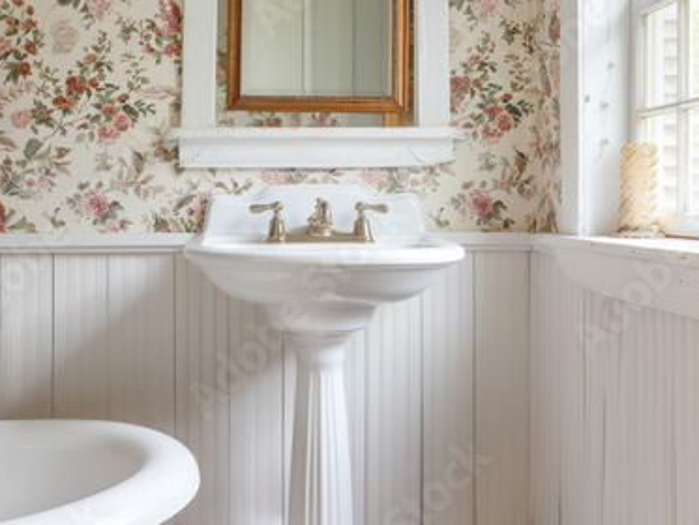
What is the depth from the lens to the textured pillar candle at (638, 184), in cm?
147.2
